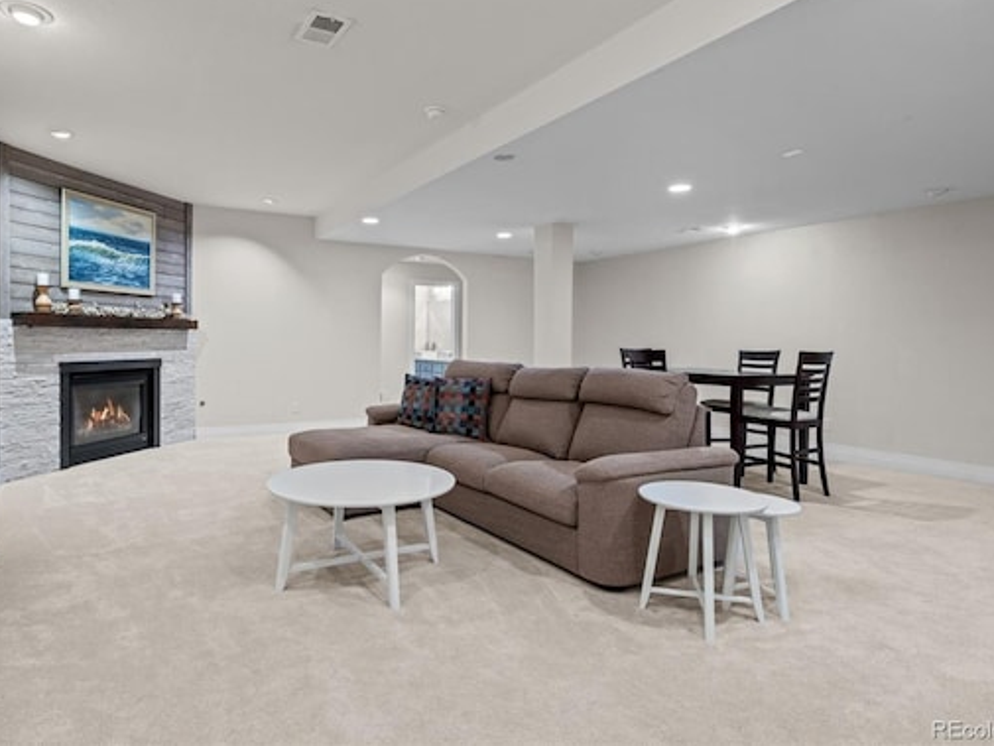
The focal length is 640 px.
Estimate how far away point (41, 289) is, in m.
5.17
